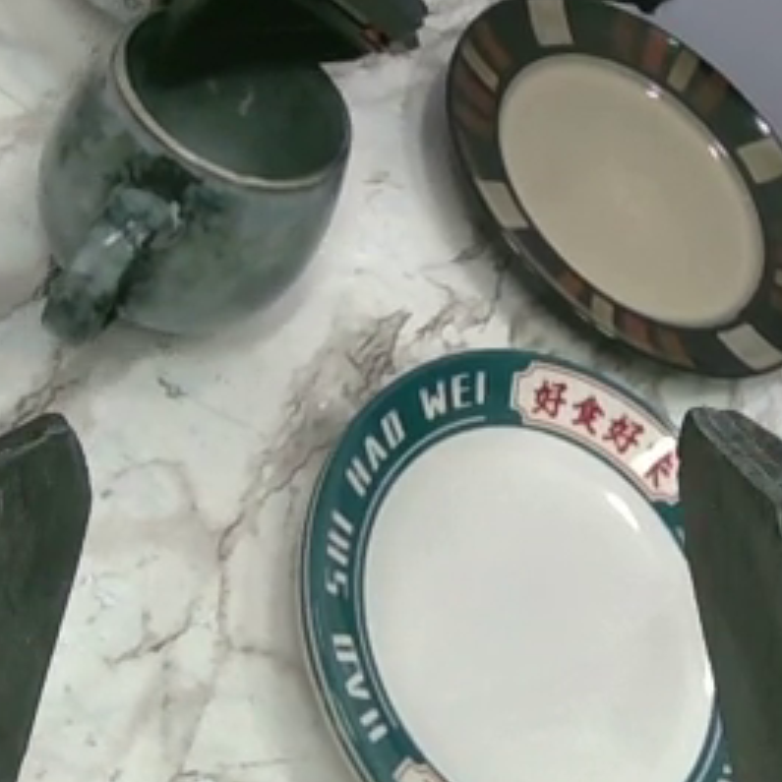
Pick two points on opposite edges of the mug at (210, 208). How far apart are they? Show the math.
True size ≈ 8.9 cm
Edges: (42, 158), (316, 241)
Apparent size = √((316 - 42)² + (241 - 158)²) = 286 px
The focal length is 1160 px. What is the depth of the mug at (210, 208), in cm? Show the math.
Distance from the camera = focal length × true size / apparent size = 1160 × 8.9 / 286 = 36.1 cm
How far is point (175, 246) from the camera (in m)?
0.35
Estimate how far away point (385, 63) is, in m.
0.55
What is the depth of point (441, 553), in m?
0.41
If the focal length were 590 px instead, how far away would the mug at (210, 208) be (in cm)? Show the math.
Distance from the camera = focal length × true size / apparent size = 590 × 8.9 / 286 = 18.4 cm
